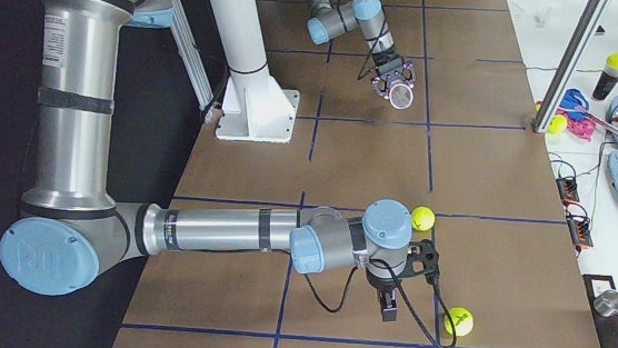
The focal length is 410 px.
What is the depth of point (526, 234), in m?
1.194
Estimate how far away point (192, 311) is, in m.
1.058
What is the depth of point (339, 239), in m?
0.633
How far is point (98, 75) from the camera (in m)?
0.557
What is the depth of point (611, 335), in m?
1.059
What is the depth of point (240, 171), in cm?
133.4
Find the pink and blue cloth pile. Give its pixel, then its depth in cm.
(575, 105), 164.1 cm
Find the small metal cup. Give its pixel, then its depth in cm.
(607, 304), 107.6 cm
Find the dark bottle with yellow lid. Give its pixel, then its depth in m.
(616, 63), 1.562 m
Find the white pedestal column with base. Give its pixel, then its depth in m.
(255, 108), 1.372 m
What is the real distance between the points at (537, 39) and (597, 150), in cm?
73.5
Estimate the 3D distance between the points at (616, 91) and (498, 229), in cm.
101.1
